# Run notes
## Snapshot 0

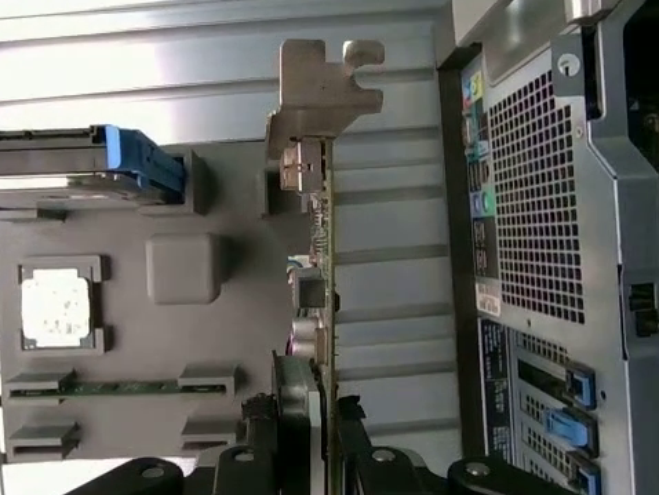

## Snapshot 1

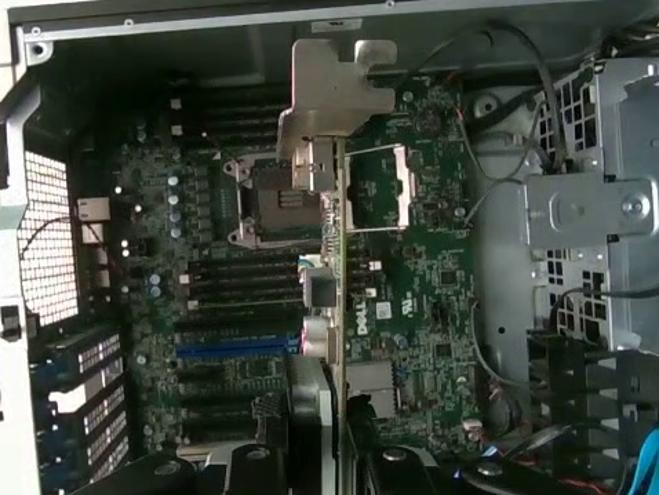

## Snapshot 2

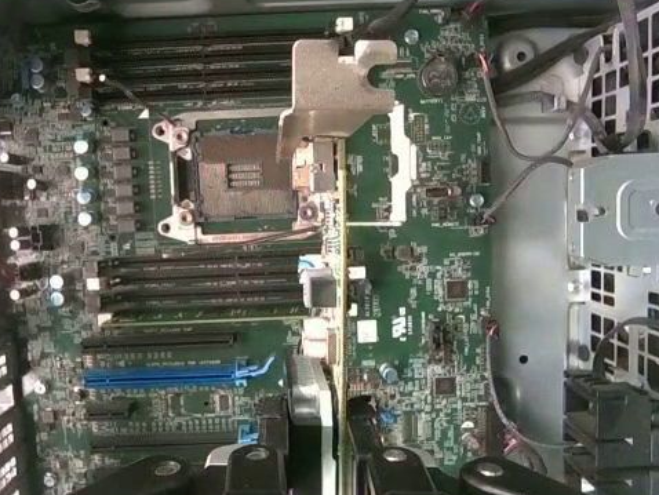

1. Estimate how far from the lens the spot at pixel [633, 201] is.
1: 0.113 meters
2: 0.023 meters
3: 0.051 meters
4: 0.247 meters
4
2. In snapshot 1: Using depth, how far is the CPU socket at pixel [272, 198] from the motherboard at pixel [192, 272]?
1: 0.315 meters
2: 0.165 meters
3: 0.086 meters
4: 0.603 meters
3
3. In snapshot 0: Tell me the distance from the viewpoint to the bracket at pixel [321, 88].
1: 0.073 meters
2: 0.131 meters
2
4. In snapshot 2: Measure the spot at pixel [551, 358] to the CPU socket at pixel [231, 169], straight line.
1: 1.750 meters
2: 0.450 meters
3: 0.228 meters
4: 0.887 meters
3
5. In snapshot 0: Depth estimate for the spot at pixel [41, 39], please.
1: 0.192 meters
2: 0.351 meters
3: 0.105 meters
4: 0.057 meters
2
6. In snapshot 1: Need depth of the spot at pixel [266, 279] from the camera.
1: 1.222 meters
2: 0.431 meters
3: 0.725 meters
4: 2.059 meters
2
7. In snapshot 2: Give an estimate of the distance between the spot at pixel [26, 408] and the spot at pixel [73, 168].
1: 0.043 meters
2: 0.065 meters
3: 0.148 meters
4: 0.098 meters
3
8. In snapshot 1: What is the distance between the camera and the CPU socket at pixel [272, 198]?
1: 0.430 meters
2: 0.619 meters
1
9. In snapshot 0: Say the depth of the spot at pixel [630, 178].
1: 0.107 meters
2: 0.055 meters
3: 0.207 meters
3
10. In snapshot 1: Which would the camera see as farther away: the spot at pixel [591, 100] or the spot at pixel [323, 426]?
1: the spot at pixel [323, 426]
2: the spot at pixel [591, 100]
2
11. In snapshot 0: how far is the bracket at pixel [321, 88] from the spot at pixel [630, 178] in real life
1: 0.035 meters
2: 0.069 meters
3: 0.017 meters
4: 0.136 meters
4
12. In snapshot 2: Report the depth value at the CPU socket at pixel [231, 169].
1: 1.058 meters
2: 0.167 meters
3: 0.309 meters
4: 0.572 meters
3
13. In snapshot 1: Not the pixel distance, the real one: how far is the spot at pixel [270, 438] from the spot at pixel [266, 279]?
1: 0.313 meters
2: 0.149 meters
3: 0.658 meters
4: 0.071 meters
1
